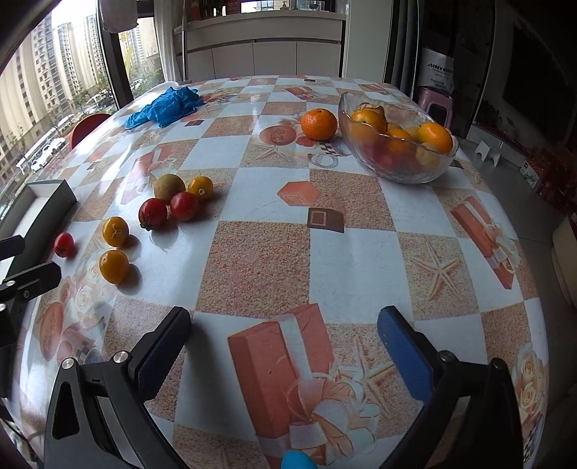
Question: Please tell me the depth of the spot at pixel column 335, row 93 as seen from the camera. (in centimeters)
Answer: 33.7 cm or so.

Question: how far away is the spot at pixel column 451, row 139 from the camera in this shot
(in centimeters)
Answer: The depth is 14.5 cm.

Question: depth from camera for the spot at pixel column 326, row 95
(in centimeters)
Answer: About 33.0 cm.

Question: Which sits further from the lens, the spot at pixel column 219, row 218 or the spot at pixel column 391, row 259?
Answer: the spot at pixel column 219, row 218

Question: Pick the nearer of the spot at pixel column 339, row 210 and the spot at pixel column 210, row 176.
Answer: That's the spot at pixel column 339, row 210.

Question: How far is the spot at pixel column 326, row 95 to the spot at pixel column 391, row 259, in centimeters?
Answer: About 34.7 cm apart.

Question: Tell me the distance between the spot at pixel column 339, row 210 and the spot at pixel column 451, row 139. (in centimeters)
Answer: approx 13.9 cm

